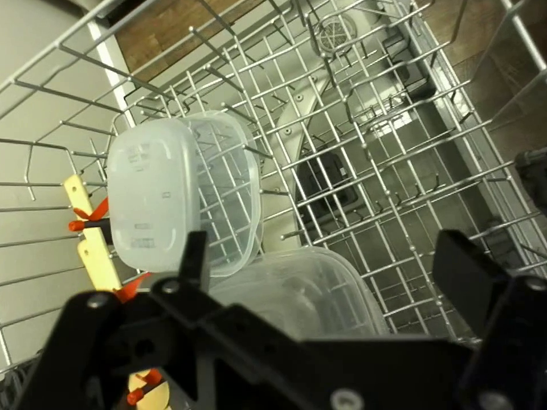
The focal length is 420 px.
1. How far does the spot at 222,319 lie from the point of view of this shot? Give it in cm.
9.5 cm
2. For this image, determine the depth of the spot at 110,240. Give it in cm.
48.2 cm
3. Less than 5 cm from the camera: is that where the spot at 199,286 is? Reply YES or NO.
NO
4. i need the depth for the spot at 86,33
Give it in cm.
97.9 cm
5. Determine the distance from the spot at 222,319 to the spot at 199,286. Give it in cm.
3.2 cm
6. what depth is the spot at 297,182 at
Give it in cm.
43.3 cm
